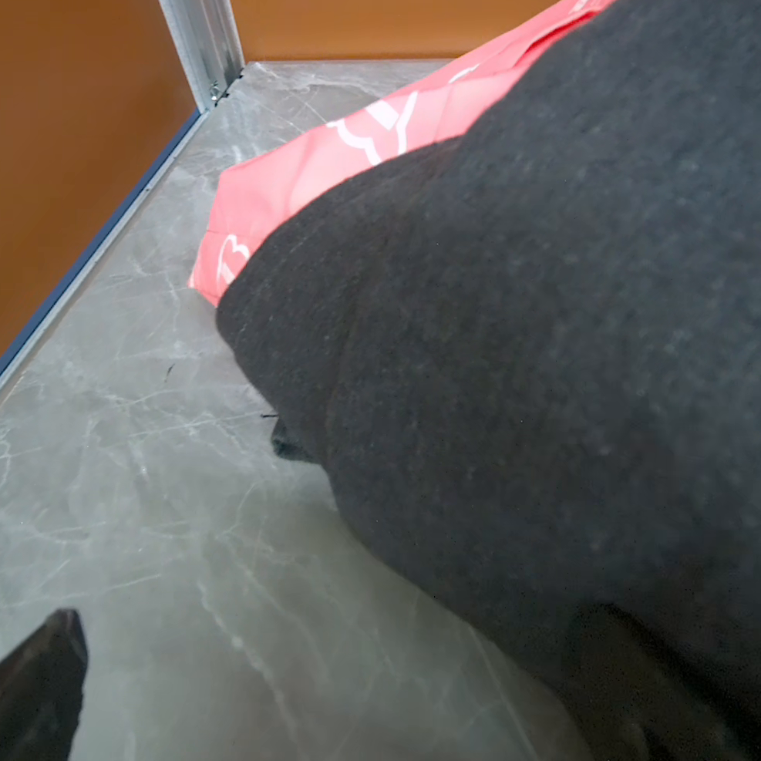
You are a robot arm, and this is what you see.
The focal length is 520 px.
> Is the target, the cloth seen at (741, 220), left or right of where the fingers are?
Right
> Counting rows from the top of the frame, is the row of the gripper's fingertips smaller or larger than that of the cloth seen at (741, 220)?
Larger
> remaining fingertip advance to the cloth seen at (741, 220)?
About 5 millimeters
